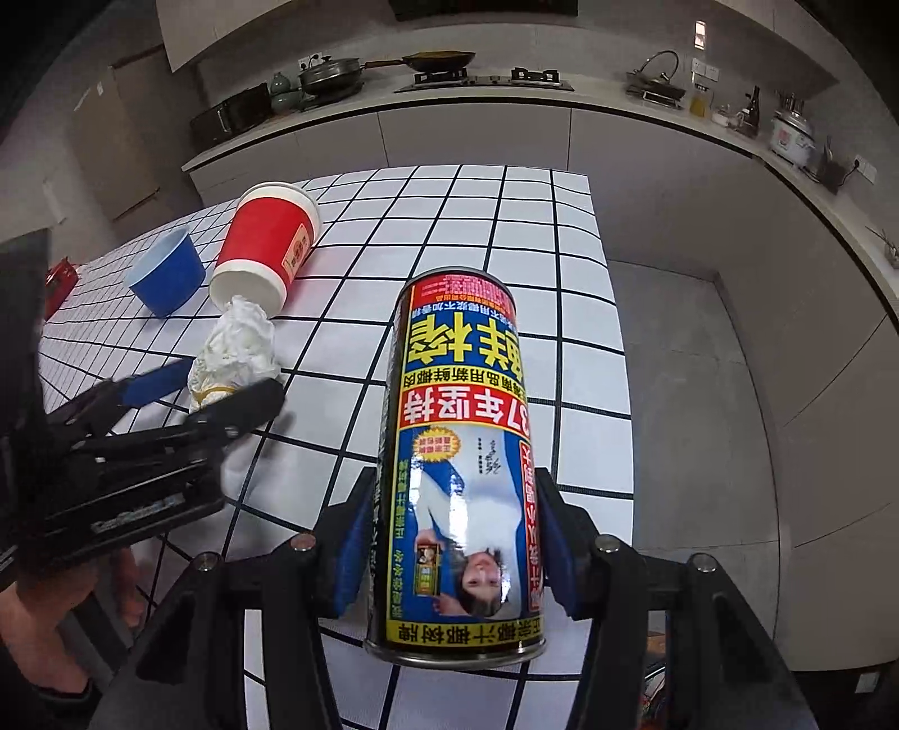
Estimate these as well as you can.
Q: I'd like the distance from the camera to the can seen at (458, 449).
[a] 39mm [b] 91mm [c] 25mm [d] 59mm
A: b
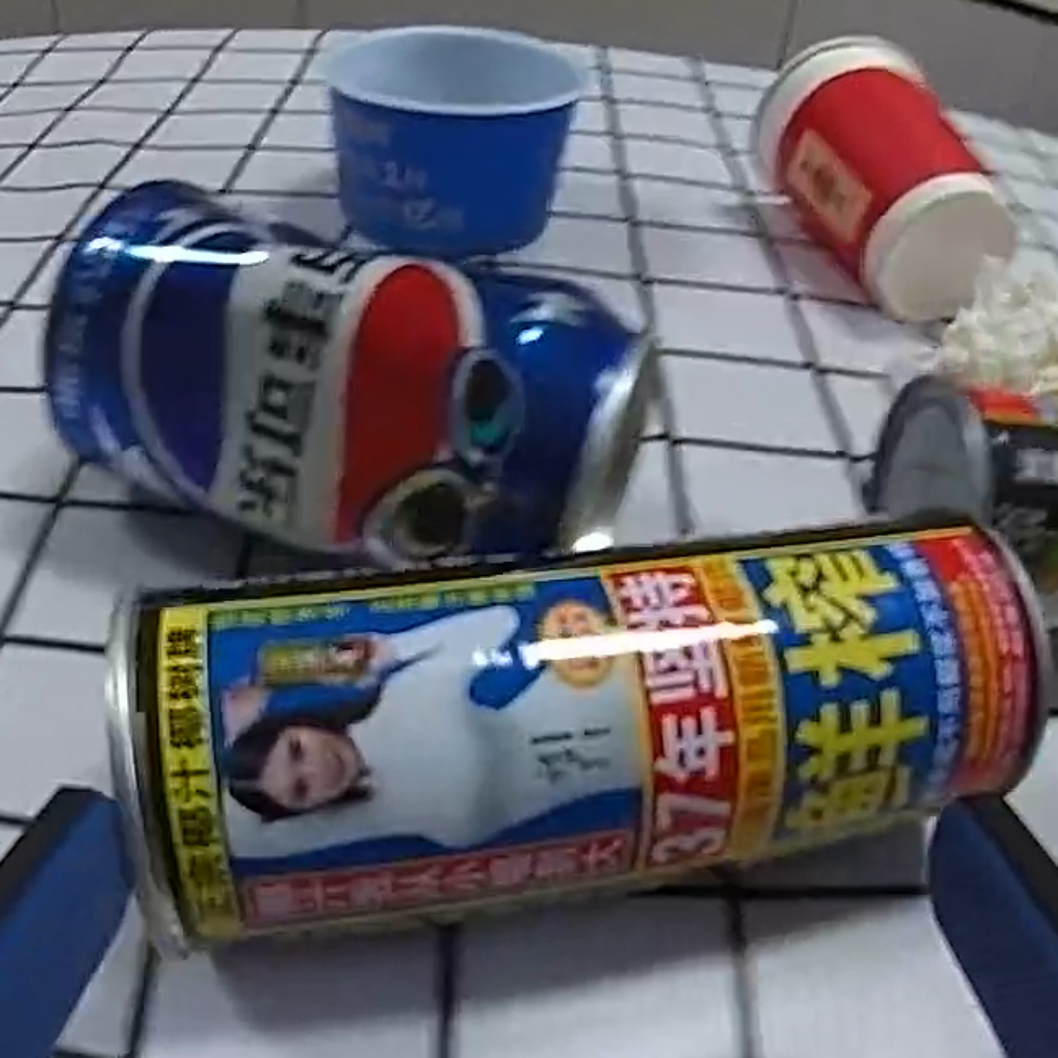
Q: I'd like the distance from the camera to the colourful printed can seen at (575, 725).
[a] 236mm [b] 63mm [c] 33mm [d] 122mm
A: d
